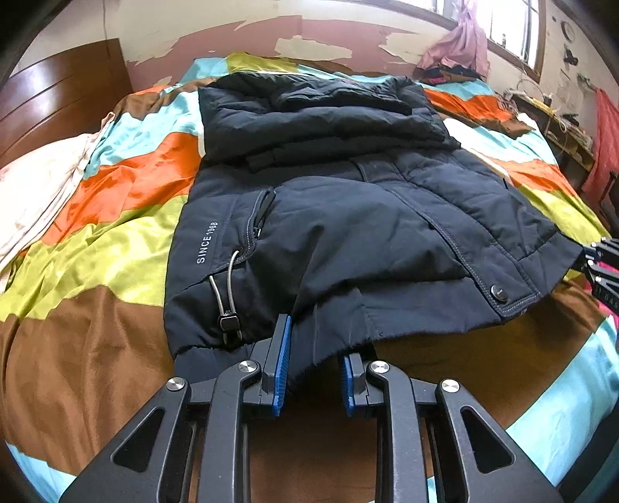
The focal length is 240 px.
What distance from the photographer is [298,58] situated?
2.800 feet

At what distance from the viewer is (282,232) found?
140 mm

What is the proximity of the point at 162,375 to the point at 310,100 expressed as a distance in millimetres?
405

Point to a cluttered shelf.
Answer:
[560, 131]

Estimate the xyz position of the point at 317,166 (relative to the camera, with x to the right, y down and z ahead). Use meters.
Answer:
(0.009, -0.135, 0.322)

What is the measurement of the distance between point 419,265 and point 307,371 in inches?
3.07

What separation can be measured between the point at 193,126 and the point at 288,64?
2.128 ft

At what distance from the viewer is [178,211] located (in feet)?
0.941

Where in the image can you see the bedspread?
(96, 252)

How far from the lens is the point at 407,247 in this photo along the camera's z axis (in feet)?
0.399

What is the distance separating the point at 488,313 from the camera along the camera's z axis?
4.01 inches

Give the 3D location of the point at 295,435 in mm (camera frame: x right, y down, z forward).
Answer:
(-9, 103, 113)

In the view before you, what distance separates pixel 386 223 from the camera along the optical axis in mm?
135

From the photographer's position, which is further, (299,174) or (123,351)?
(299,174)

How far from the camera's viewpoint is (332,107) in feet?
1.032

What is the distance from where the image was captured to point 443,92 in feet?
2.289

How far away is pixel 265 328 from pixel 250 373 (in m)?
0.055

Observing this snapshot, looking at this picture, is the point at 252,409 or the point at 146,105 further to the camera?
the point at 146,105

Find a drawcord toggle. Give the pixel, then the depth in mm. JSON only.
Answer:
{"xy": [228, 321], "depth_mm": 120}

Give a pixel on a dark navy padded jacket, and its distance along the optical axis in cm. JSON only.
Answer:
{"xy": [348, 216], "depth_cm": 13.9}

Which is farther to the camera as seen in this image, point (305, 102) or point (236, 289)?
point (305, 102)
